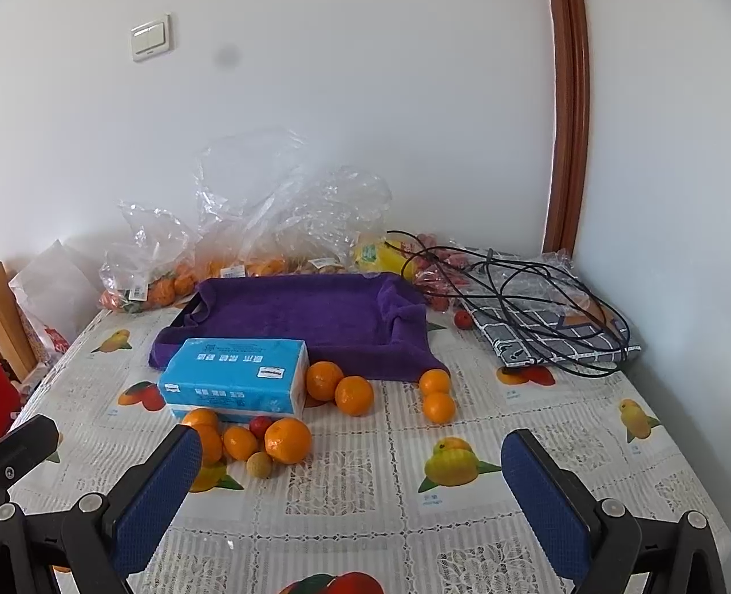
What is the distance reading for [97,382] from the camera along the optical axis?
0.392m

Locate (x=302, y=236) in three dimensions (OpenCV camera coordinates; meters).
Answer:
(-0.102, -0.101, 0.567)

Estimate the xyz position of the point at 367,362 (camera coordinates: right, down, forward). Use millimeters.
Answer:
(3, 76, 405)

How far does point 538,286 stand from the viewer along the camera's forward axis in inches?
21.62

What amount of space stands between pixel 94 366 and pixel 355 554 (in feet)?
1.565

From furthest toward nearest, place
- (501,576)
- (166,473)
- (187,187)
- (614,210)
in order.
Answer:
(187,187) → (614,210) → (501,576) → (166,473)

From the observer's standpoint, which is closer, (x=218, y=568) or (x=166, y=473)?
(x=166, y=473)

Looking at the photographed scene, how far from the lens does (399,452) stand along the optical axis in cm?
31.7

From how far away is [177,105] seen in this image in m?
0.539

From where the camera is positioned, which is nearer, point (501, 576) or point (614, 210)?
point (501, 576)

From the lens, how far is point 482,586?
0.189 m

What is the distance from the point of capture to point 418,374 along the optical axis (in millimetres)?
404

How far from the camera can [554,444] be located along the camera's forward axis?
0.306 metres

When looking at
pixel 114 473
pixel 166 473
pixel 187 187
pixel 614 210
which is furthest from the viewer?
pixel 187 187

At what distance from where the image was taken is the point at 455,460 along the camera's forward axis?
303mm

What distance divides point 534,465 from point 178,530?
0.295 m

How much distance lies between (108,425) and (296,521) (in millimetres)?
275

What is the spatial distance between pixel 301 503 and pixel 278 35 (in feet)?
2.316

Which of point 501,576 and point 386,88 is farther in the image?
point 386,88

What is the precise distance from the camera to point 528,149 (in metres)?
0.623

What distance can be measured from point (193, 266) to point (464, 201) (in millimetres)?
544

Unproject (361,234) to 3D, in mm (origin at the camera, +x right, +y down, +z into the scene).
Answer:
(-6, -104, 580)

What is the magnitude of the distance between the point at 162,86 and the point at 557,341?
81.7 centimetres
